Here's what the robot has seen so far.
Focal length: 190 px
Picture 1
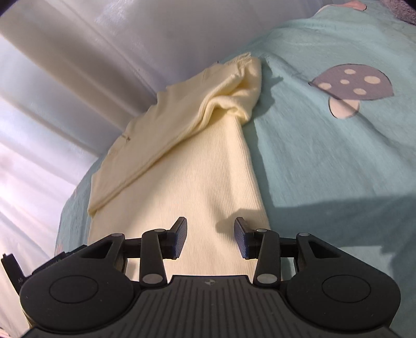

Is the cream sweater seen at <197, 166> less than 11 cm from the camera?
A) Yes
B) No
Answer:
B)
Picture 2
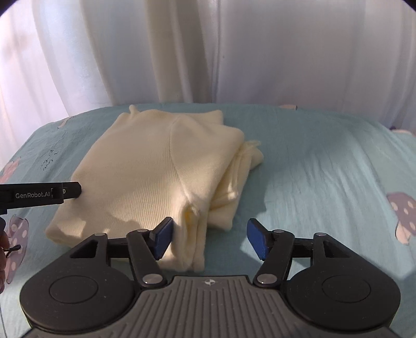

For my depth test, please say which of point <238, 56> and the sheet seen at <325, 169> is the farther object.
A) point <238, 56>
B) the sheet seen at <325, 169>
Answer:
A)
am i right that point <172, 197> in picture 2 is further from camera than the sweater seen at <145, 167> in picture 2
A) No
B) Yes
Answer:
A)
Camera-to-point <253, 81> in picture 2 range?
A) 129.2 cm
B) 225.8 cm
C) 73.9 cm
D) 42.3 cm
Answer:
D)
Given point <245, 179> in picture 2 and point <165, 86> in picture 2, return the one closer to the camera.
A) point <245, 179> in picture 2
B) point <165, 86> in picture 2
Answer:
A)
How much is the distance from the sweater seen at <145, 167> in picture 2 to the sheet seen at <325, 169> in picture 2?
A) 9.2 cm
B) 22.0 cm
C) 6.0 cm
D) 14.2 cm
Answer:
B)
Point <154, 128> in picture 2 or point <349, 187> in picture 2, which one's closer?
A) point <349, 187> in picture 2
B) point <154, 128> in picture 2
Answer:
A)
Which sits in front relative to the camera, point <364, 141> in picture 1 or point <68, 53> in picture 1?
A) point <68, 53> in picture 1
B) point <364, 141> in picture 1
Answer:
B)
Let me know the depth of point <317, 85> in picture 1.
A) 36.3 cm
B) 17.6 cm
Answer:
B)
